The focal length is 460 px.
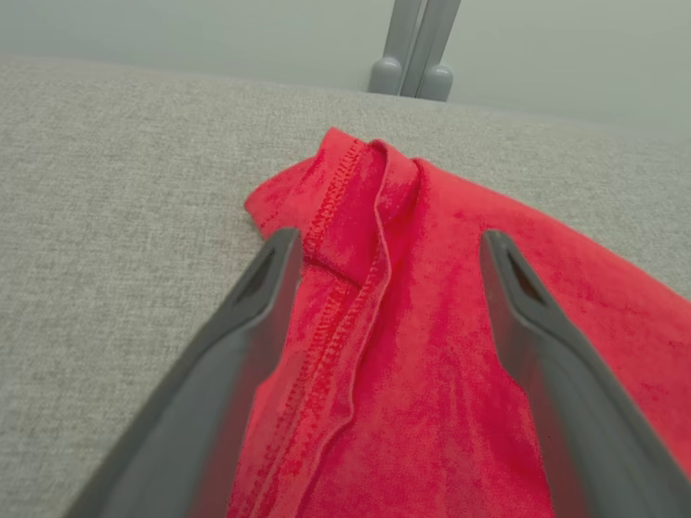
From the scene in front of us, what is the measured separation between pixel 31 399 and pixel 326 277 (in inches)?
3.62

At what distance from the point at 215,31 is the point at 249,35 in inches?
1.53

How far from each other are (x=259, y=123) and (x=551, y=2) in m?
0.46

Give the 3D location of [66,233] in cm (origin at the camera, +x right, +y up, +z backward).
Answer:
(-10.1, 1.0, -16.9)

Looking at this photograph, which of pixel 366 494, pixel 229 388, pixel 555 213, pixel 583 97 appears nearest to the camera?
pixel 229 388

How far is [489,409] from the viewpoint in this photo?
0.13 meters

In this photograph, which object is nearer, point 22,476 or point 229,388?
point 229,388

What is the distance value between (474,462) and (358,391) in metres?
0.04

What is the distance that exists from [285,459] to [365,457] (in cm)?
2.1

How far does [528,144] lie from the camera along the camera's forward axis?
0.872 feet

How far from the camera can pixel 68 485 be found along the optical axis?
4.84 inches

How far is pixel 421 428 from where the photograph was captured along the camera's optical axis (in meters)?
0.13

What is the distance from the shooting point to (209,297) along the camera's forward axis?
0.526 ft

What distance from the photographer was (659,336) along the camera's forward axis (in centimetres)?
13.5

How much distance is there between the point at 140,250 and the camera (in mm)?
169

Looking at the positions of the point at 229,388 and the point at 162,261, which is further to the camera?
the point at 162,261

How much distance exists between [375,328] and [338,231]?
0.124 ft

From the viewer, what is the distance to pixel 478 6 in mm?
503

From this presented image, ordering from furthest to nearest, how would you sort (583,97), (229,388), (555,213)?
(583,97)
(555,213)
(229,388)

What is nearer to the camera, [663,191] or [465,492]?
[465,492]

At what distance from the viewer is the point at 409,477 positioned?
12.4 cm

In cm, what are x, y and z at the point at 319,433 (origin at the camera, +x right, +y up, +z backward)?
(-0.7, -4.6, -12.6)

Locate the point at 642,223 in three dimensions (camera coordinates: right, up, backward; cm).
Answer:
(15.5, 1.8, -22.6)
